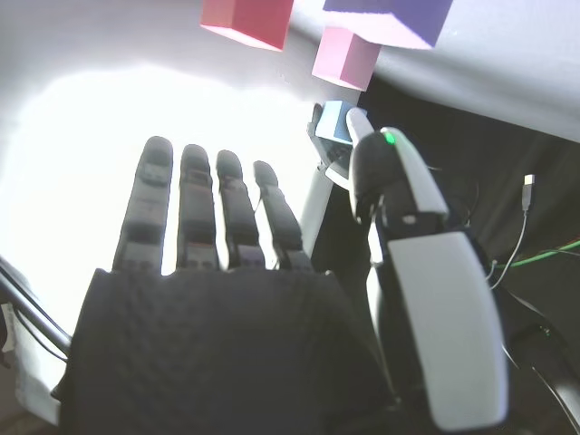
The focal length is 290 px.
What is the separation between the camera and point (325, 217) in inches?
36.14

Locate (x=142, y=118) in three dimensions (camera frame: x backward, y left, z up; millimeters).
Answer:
(-472, 248, 192)

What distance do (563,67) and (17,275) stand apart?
786mm

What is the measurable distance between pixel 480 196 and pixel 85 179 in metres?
0.969

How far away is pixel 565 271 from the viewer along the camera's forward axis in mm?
734

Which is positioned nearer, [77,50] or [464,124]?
[77,50]

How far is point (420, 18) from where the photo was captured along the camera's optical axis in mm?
142

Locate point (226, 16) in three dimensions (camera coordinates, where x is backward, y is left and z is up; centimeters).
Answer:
(-25.6, 6.0, 19.9)

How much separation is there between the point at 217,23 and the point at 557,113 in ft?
1.779

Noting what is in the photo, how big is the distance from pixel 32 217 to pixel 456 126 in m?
1.039

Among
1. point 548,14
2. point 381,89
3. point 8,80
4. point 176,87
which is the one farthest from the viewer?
point 381,89

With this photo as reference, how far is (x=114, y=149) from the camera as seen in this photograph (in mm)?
465

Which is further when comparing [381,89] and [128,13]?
[381,89]

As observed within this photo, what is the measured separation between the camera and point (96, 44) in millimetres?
388

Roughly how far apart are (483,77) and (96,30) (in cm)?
55.5

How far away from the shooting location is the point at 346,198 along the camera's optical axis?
35.58 inches

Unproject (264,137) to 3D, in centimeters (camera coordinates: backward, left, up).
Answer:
(-64.2, 6.1, 21.4)

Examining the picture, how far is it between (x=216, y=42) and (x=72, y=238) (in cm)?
42.4

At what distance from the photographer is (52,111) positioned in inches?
15.48

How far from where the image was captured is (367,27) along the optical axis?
156mm

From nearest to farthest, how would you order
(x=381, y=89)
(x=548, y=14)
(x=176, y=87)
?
(x=548, y=14) → (x=176, y=87) → (x=381, y=89)

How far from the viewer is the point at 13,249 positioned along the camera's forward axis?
43.8 cm
